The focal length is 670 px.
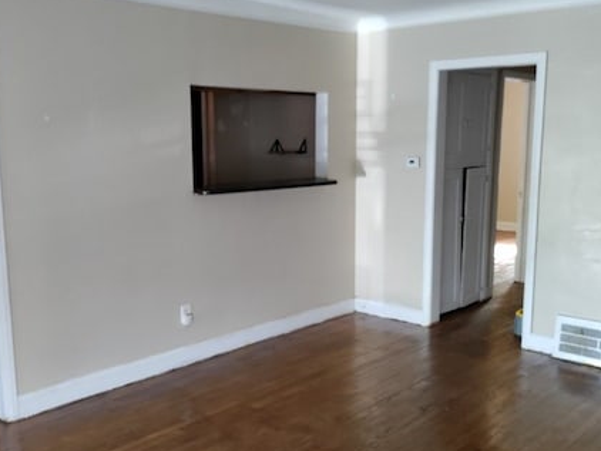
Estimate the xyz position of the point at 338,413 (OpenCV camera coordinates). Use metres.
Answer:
(0.21, 1.04, 3.72)

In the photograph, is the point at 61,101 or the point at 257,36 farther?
the point at 257,36

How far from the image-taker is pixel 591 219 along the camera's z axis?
4.46 m

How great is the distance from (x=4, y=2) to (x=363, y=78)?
2.89 metres

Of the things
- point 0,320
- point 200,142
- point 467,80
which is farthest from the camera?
point 467,80

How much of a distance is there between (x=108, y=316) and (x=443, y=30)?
3.14 m

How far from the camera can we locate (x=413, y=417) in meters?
3.66

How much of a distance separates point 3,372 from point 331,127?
9.83ft

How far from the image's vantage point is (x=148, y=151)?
4092mm

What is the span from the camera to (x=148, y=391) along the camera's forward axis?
403cm

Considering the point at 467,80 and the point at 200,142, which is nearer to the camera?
the point at 200,142

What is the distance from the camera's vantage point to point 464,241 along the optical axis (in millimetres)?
5815

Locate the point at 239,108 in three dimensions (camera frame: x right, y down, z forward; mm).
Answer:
(-428, -822, 4757)

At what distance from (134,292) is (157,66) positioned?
1.39 meters

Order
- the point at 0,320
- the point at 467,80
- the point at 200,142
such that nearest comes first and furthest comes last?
the point at 0,320, the point at 200,142, the point at 467,80

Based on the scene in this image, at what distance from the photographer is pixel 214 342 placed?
464cm

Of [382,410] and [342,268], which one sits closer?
[382,410]

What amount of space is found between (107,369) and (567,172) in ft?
10.6

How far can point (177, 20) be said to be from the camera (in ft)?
13.7

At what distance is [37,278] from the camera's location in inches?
143

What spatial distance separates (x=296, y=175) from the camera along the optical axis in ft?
17.2

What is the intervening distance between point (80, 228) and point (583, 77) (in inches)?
129

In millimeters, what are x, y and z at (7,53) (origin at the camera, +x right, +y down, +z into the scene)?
(-1493, -878, 3424)
